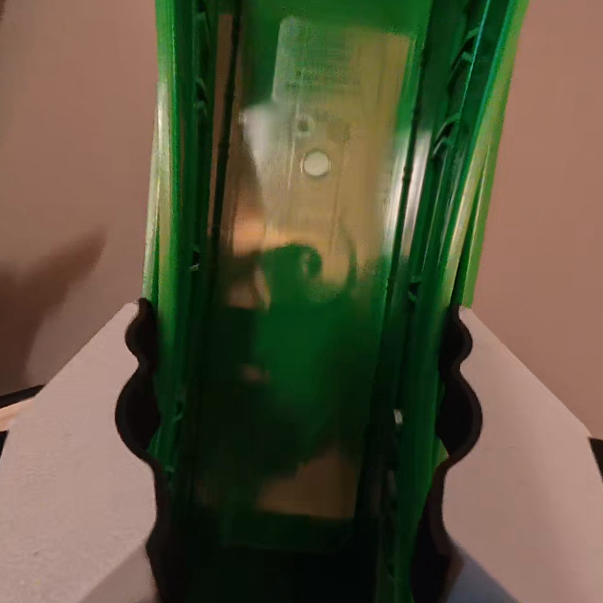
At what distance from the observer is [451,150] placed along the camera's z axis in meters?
0.15

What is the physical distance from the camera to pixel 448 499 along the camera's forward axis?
0.243 ft

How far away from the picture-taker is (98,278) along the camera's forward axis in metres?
0.30

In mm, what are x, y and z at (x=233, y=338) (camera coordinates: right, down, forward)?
(-27, 16, 206)

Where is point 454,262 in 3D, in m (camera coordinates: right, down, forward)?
(0.040, -0.009, 0.139)

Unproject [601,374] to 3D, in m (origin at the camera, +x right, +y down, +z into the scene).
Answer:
(0.163, 0.041, 0.285)

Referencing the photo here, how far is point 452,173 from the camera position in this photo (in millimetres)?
151

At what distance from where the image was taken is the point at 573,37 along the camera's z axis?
0.26 metres

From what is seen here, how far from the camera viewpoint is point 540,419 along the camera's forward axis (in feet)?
0.30

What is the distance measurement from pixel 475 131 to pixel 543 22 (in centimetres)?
15.4

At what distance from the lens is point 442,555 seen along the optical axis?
6.8 cm

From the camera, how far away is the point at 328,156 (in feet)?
0.68

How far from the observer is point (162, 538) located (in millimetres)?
69
